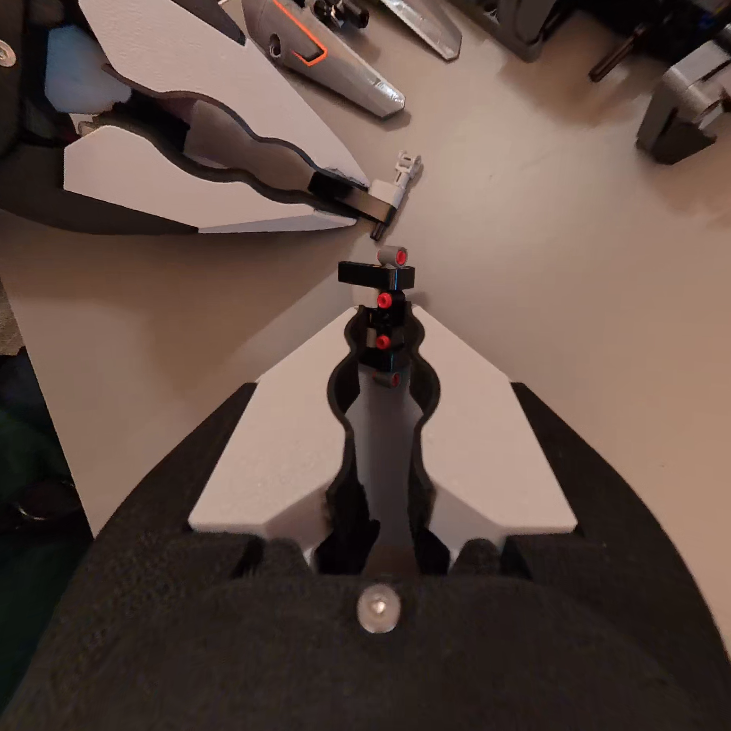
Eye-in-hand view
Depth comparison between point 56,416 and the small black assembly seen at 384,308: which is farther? That would be point 56,416.
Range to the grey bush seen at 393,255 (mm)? It's 133 mm away.
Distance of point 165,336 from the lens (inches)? Approximately 8.5 in.
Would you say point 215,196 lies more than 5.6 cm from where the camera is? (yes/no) Yes.
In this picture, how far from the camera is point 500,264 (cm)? The depth is 14.6 cm.
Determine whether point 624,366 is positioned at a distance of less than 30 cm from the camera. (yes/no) Yes.
